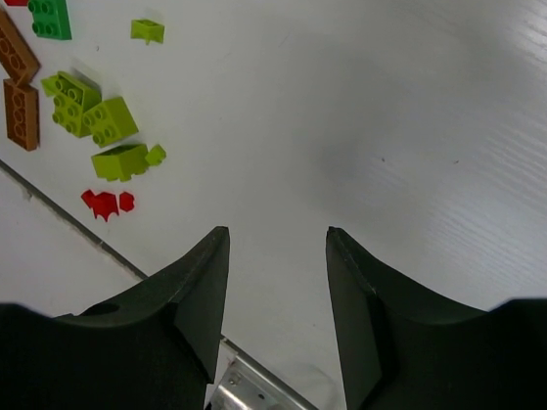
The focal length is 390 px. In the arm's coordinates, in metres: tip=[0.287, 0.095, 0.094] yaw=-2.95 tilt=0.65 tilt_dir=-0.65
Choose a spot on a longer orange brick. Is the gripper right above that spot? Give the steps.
Longer orange brick: pixel (1, 35)
Where the gripper would land: (358, 153)
Gap right in the picture ≈ -0.326 m
Gap up in the picture ≈ 0.069 m
Picture right, in the arm's axes = (cos(yaw), sin(yaw)) = (cos(-2.95), sin(-2.95)) = (-0.982, -0.190)
Picture up, in the arm's axes = (-sin(yaw), cos(yaw)) = (0.190, -0.982)
Move = gap right × picture right + gap up × picture up = -0.326 × (-0.982, -0.190) + 0.069 × (0.190, -0.982) = (0.333, -0.006) m
Goal = tip + move = (0.287, 0.095) + (0.333, -0.006) = (0.620, 0.089) m
Distance to move = √(0.333² + (-0.006)²) = 0.333 m
Lined up (within 0.02 m)? 0.333 ≥ 0.02, so no
